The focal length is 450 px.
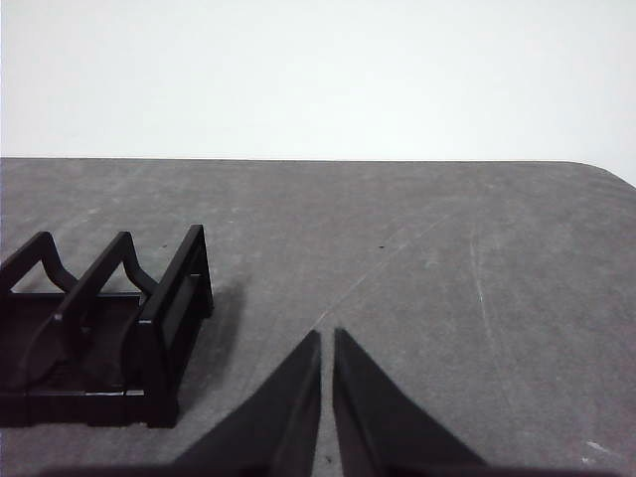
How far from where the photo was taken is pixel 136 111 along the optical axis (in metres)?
0.69

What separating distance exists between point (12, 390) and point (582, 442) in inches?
13.06

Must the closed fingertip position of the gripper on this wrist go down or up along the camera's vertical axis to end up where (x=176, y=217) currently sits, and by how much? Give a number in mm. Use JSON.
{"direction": "up", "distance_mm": 53}

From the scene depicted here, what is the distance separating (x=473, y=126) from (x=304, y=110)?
10.32 inches

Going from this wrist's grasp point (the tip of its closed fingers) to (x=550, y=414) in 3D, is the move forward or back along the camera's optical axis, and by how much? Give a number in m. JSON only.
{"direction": "forward", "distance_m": 0.155}

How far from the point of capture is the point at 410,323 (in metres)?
0.35

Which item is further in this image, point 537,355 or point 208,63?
point 208,63

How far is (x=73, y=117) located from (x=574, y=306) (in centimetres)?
71.4

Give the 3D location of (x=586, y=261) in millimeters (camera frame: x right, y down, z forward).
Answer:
(257, 24, 444)

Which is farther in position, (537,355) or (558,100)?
(558,100)

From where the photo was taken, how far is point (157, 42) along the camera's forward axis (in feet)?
2.10

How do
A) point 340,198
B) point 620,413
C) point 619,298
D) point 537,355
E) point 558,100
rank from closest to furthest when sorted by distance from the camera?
point 620,413 → point 537,355 → point 619,298 → point 340,198 → point 558,100

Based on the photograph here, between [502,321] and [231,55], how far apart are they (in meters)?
0.52

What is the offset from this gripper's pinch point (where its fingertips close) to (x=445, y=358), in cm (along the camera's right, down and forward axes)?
(8.5, 5.7, 19.8)

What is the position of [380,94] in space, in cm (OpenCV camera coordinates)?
(8.1, -21.4, 67.5)

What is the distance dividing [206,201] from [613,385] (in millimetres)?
460

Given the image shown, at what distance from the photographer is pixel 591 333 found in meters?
0.35

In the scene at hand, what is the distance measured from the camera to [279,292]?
390 mm

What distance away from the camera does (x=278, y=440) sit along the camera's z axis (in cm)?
7.2

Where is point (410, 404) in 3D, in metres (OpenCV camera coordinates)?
(0.015, 0.031, 0.082)

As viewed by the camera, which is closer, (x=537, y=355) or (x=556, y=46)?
(x=537, y=355)

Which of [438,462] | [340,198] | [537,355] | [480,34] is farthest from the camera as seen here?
[480,34]

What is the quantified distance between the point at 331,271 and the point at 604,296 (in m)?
0.24

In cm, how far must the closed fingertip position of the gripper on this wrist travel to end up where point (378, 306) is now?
25.6

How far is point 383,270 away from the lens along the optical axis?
0.42 meters

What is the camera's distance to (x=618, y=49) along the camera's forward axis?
2.114 feet

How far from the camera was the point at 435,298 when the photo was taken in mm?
385
